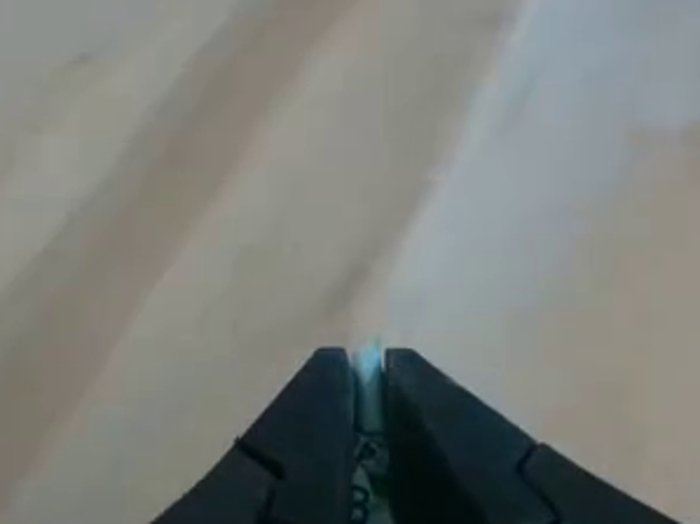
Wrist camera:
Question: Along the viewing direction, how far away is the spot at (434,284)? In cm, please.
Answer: It's about 17.0 cm away.

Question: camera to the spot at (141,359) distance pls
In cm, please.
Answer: About 14.8 cm from the camera.

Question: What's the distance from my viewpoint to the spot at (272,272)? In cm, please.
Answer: Somewhere near 16.5 cm.

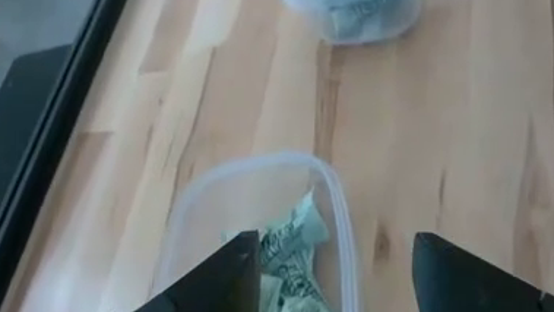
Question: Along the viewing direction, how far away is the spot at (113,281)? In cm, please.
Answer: It's about 30.6 cm away.

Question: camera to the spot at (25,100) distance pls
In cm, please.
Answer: About 212.3 cm from the camera.

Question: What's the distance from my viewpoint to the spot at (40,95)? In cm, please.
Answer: Somewhere near 207.5 cm.

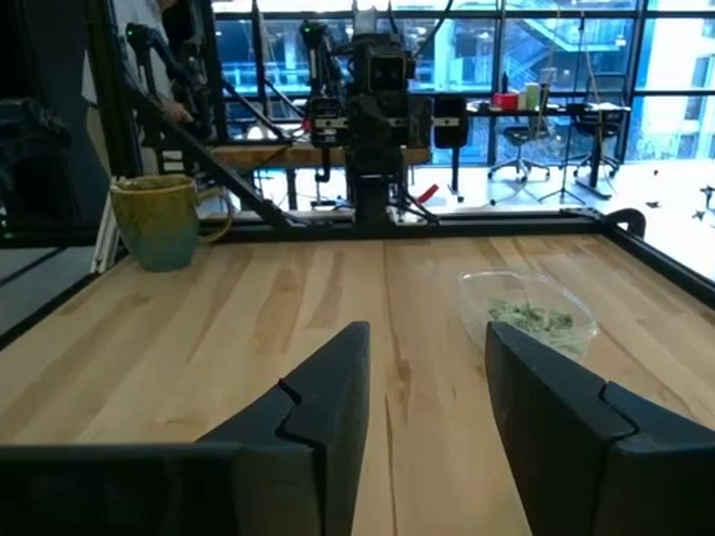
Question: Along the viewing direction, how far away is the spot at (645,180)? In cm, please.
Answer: It's about 419.2 cm away.

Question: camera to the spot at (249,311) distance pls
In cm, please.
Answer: About 53.8 cm from the camera.

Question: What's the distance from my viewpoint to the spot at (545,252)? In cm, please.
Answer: Somewhere near 68.4 cm.

